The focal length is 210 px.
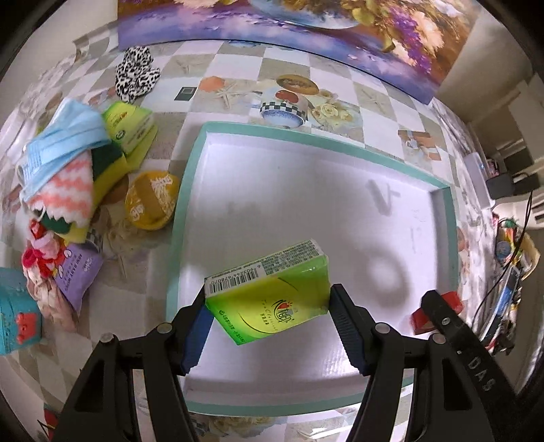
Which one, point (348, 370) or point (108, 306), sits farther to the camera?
point (348, 370)

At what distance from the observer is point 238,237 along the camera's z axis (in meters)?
0.166

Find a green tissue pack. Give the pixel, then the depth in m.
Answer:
[272,295], 0.098 m

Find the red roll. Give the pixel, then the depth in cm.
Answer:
[424,318], 12.3 cm

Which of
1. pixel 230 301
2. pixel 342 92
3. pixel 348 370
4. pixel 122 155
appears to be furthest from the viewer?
pixel 342 92

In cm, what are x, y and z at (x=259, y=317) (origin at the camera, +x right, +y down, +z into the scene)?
(-0.6, 4.3, 10.1)

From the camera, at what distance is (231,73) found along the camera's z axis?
199 mm

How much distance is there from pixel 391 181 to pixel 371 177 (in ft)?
0.098

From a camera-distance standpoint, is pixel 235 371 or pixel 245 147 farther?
pixel 245 147

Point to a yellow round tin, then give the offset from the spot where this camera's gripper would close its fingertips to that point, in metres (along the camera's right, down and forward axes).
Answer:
(151, 201), offset (-0.095, -0.061, 0.014)

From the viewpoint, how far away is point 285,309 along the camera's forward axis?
0.334ft

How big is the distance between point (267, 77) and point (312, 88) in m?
0.058

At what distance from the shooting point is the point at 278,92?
20.3cm

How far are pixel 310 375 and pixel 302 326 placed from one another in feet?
0.170

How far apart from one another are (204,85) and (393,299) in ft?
1.034

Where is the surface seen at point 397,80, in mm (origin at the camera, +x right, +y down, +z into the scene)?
(225, -272, 242)

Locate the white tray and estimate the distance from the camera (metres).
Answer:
(183,190), 0.139 metres

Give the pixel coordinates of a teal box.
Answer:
(15, 306)

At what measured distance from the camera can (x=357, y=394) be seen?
14.0 centimetres

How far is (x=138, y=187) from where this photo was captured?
0.478 ft

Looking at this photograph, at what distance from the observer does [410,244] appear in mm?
195

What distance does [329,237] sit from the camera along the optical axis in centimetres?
17.9

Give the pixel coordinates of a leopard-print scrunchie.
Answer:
(135, 77)
